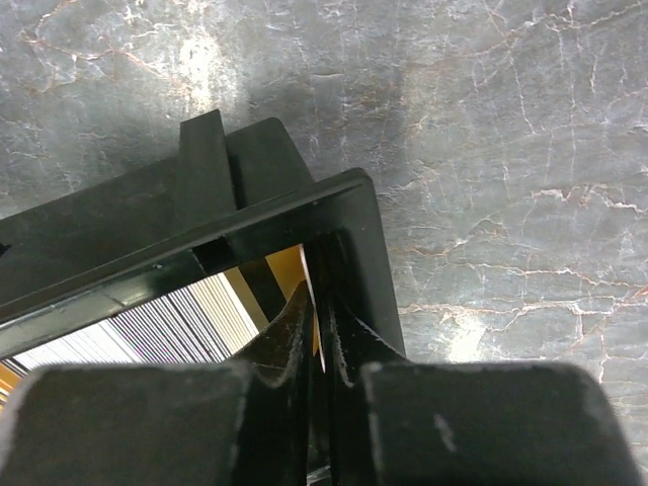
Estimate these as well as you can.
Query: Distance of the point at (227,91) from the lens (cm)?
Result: 15.9cm
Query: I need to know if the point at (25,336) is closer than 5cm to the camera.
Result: no
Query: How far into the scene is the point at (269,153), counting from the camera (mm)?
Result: 124mm
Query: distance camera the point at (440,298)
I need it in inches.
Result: 8.0in
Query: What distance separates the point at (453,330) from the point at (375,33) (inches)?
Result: 5.9in
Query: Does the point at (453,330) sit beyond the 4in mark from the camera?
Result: yes
